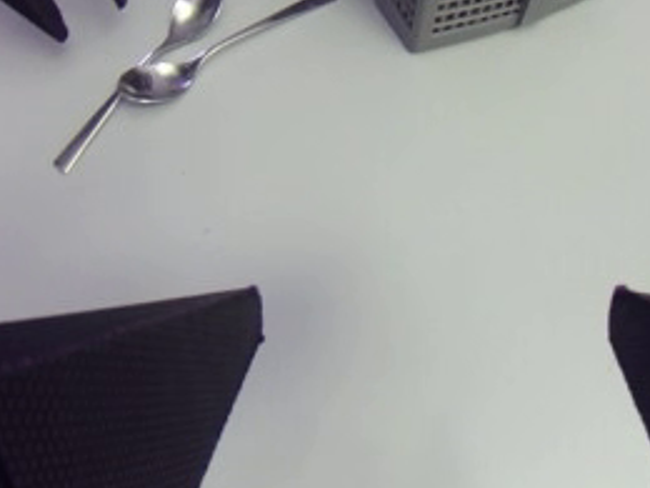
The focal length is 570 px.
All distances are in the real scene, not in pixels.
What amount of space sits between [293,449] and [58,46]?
0.25 metres

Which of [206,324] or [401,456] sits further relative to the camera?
[401,456]

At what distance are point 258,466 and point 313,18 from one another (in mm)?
223

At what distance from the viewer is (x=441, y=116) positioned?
26.5cm

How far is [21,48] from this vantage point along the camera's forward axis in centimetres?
29.1

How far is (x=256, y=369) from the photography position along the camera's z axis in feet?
0.73

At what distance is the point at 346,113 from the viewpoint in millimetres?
266

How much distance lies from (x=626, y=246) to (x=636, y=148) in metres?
0.06

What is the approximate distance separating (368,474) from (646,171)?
0.639 ft

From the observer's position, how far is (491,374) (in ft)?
0.72

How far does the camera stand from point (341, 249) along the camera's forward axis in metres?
0.24

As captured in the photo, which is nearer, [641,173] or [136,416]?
[136,416]

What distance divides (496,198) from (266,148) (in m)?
0.11

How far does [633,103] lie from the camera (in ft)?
0.87

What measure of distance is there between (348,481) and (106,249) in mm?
141

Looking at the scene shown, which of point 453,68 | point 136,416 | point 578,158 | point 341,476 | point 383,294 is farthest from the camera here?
point 453,68

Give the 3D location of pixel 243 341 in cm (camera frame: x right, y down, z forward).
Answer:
(-1.5, 1.8, 10.5)

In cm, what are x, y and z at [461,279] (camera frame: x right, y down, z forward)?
(5.7, 1.5, 23.4)

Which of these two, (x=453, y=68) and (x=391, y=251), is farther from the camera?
(x=453, y=68)

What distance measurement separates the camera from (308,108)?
10.58 inches

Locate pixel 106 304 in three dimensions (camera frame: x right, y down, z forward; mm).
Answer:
(-96, 28, 235)

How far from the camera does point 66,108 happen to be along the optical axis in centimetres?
27.4

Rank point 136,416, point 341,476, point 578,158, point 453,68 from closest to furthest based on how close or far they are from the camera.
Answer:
point 136,416 → point 341,476 → point 578,158 → point 453,68
